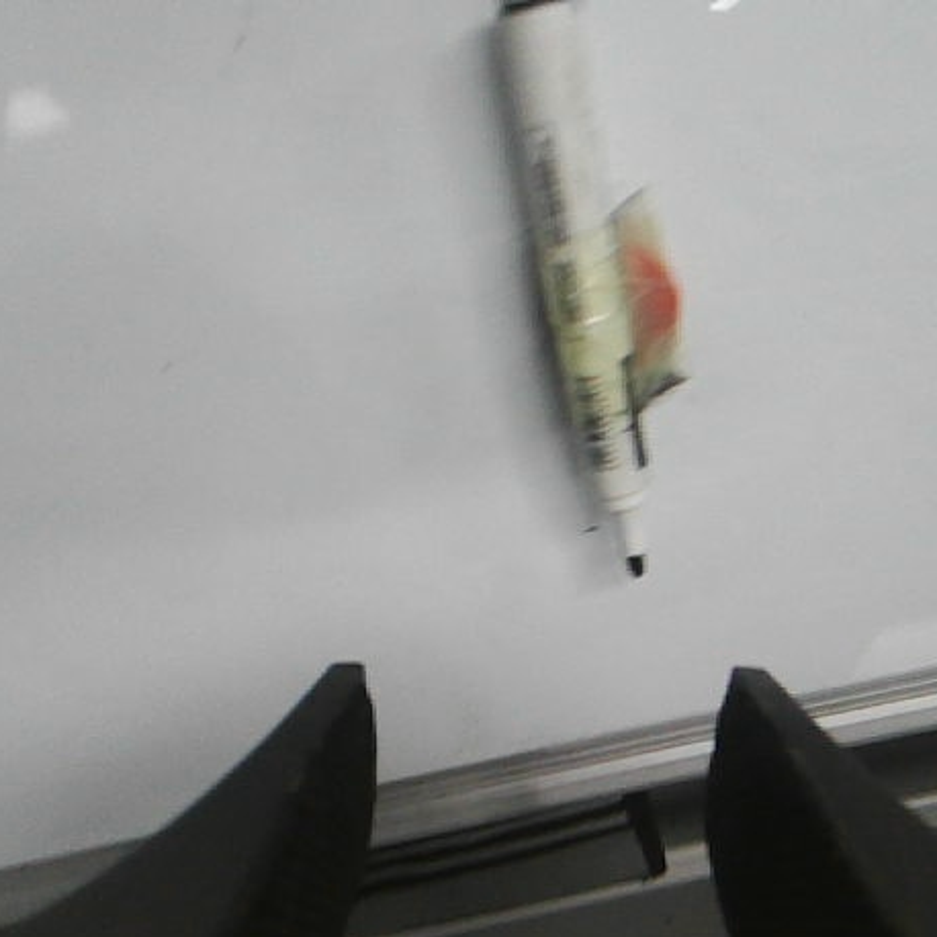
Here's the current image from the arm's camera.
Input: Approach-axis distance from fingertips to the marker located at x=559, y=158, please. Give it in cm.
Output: Looks like 11.4cm.
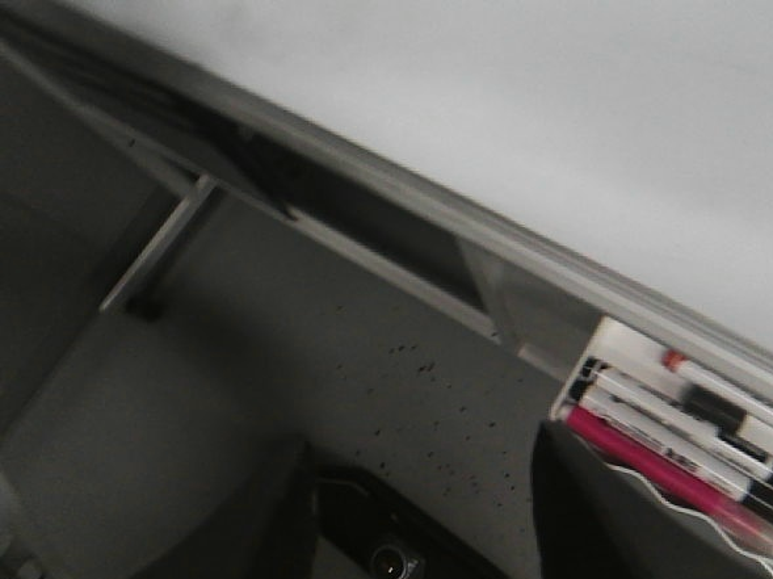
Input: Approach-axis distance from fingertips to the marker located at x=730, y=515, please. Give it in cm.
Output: Looks like 19.8cm.
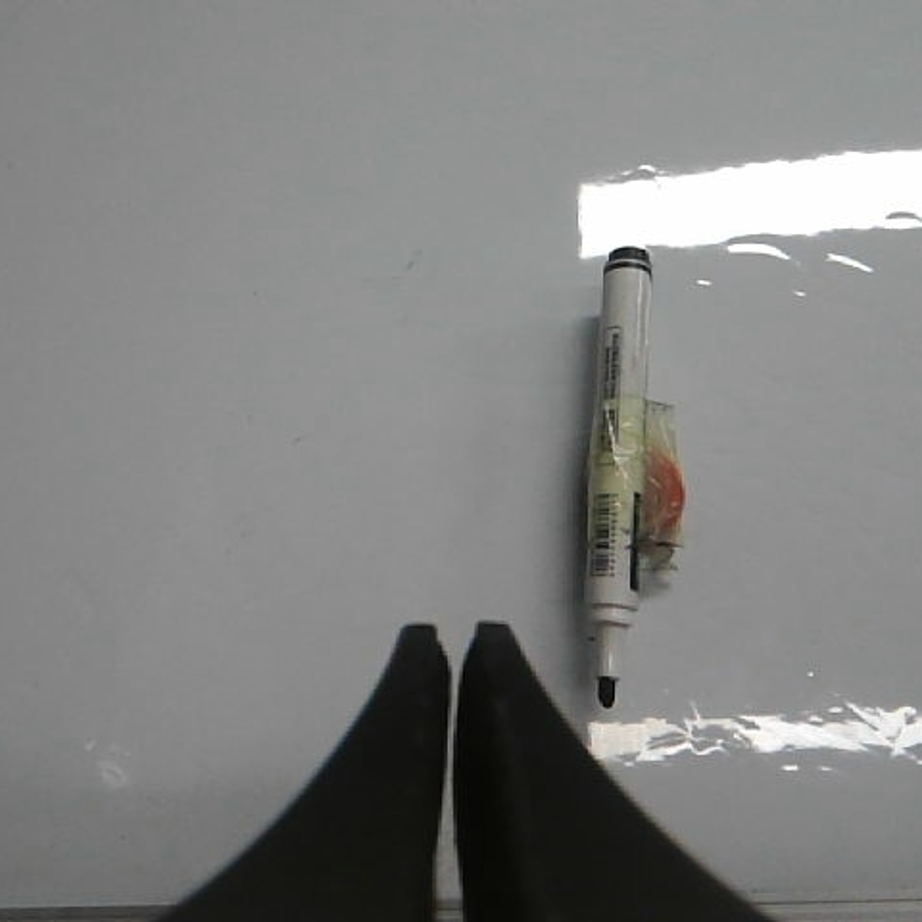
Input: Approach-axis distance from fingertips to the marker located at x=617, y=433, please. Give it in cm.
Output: Looks like 15.3cm.
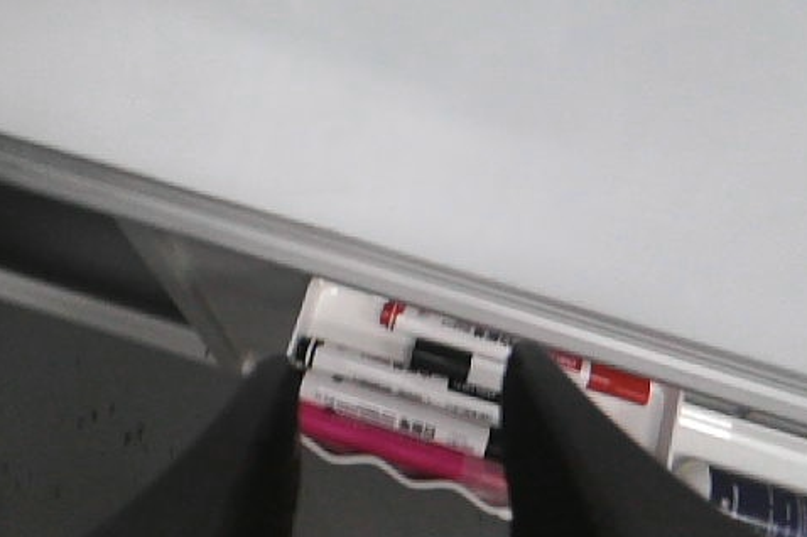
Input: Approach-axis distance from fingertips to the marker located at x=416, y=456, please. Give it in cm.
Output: Looks like 24.6cm.
